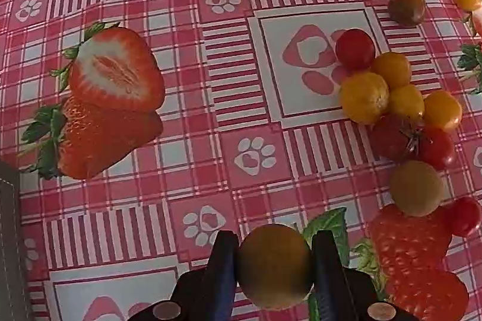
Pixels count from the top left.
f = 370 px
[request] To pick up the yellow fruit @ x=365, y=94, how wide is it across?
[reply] It measures about 2.3 cm.
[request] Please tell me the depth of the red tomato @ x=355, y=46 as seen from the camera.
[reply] 17.3 cm or so.
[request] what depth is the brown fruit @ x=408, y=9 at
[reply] Roughly 18.8 cm.
